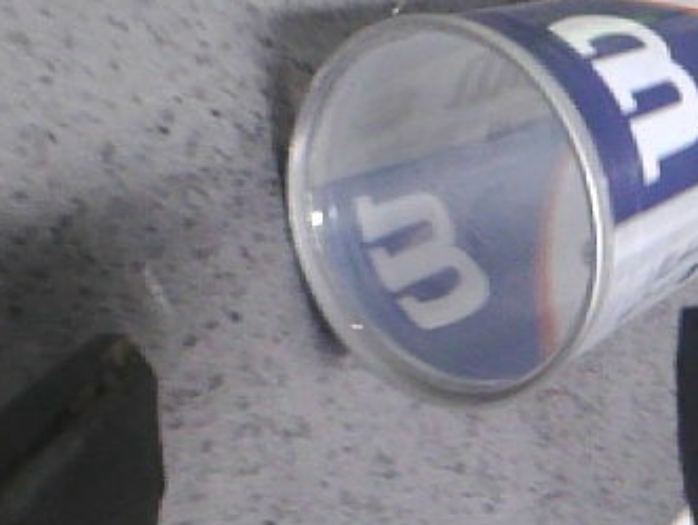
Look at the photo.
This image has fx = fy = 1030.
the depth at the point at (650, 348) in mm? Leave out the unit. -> 319
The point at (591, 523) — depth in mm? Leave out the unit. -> 292
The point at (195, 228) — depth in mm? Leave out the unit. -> 203
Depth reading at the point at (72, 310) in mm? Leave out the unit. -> 185
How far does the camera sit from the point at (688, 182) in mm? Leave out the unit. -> 194
